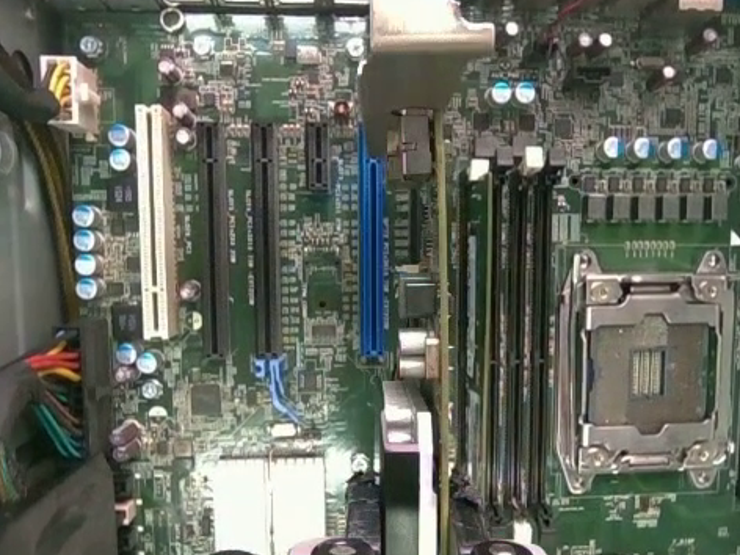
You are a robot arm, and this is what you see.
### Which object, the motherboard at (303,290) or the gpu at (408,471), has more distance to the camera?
the motherboard

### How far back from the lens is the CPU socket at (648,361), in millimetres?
254 mm

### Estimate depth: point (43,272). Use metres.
0.229 m

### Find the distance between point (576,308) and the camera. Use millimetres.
251 mm

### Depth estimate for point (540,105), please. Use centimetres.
24.9 cm

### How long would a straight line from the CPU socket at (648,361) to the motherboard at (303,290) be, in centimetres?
14.6 cm

